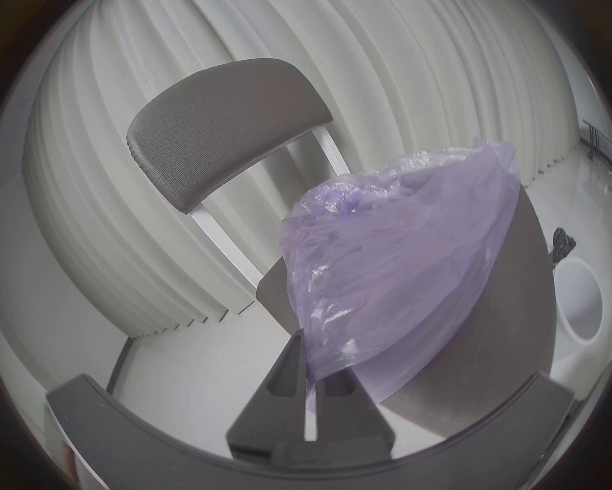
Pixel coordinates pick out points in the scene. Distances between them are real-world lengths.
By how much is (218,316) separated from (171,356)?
1.782 feet

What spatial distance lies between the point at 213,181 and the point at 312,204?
0.511 feet

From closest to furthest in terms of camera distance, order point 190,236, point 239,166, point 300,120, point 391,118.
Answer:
point 239,166
point 300,120
point 391,118
point 190,236

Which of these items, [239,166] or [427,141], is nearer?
[239,166]

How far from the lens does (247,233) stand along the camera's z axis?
23.97 inches

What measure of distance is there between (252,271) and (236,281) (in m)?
0.558

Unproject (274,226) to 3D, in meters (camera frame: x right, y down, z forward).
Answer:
(-0.114, -0.073, 0.600)

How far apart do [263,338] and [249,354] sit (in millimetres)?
100

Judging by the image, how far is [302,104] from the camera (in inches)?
11.15

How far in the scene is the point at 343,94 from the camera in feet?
1.312

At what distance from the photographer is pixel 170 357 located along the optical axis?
827mm

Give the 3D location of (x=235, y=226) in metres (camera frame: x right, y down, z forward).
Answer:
(-0.266, -0.074, 0.590)

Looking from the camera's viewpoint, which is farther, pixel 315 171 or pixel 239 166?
pixel 315 171

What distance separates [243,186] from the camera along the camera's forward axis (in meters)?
0.490

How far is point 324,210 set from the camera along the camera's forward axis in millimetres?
245

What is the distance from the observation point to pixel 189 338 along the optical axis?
2.943ft

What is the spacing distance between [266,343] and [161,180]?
2.368 feet

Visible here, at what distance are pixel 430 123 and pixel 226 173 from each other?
2.101ft

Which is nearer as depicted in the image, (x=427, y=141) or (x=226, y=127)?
(x=226, y=127)

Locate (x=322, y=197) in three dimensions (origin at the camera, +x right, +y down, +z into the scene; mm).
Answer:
(26, -77, 259)

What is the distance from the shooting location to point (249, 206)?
0.537 meters

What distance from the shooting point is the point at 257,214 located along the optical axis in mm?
558

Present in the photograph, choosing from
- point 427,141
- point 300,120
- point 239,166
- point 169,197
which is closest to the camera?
point 169,197
